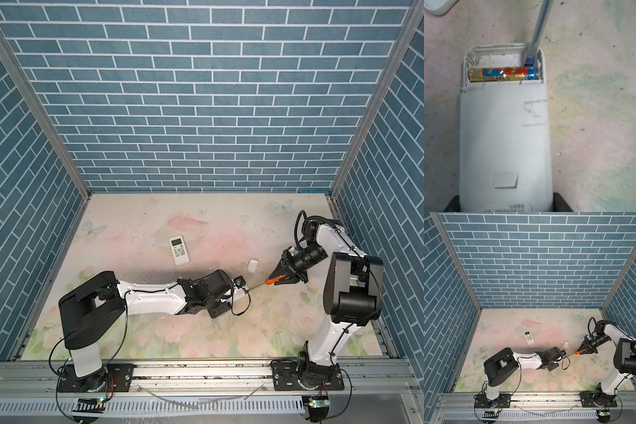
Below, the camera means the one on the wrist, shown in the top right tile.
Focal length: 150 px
Between the spot at (x=599, y=31) and the spot at (x=482, y=185), the greater distance from the camera belongs to the spot at (x=599, y=31).
The distance between the lens and the spot at (x=562, y=67) is 108 mm.
The distance from the camera to the spot at (x=424, y=133) comes out to 102 mm.
The distance from the camera to the spot at (x=430, y=28) is 113 mm.
The distance from the camera to the spot at (x=476, y=195) is 76 mm.
